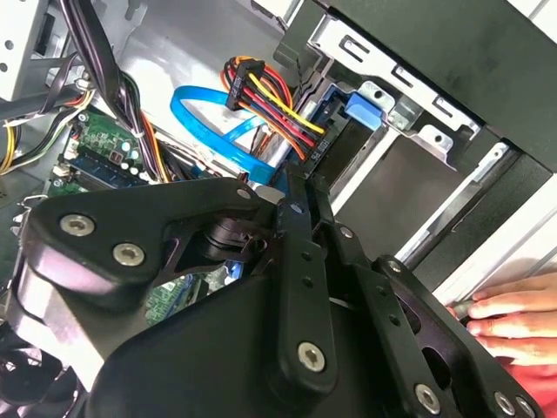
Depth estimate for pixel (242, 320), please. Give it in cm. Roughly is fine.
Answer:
7
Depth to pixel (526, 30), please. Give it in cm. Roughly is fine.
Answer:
13
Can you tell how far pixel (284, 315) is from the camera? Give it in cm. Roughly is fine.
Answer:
7
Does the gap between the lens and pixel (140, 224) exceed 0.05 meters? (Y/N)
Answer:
Y.
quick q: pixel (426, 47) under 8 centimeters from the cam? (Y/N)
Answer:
N.
